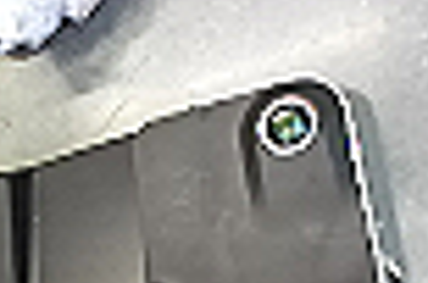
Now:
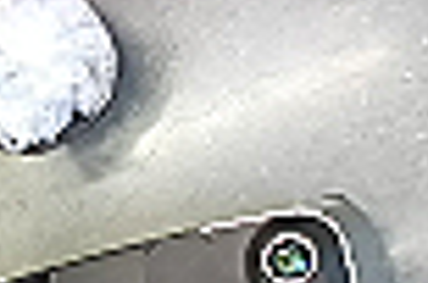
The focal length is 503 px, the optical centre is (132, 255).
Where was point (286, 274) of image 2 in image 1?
[283, 141]
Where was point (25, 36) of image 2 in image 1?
out of view
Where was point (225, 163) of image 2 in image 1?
[218, 71]
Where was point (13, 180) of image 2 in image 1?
out of view
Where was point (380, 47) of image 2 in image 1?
out of view
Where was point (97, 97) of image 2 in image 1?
out of view
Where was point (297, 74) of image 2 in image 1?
out of view
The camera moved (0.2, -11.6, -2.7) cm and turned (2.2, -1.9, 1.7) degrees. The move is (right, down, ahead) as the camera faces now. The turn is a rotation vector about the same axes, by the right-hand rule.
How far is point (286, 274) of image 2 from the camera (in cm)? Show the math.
In image 1: (283, 141)
Lens distortion: small
Corrected for the turn = (283, 141) rotated by (-2.2, 1.9, -1.7) degrees = (297, 155)
Disparity in y = 155 - 274 = -119 px
Pixels from centre = 155 - 255 = -100 px
Depth = (focal length · move down - pixels from centre · move ahead) / disparity = (503 · (-11.6) - (-100) · (-2.7)) / (-119) = (-5834.8 - 270) / (-119) = -6104.8 / (-119) = 51.3 cm
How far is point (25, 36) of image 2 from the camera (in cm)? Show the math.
In image 1: out of view, so can't triangulate
Depth by eye ≈ 75.8 cm
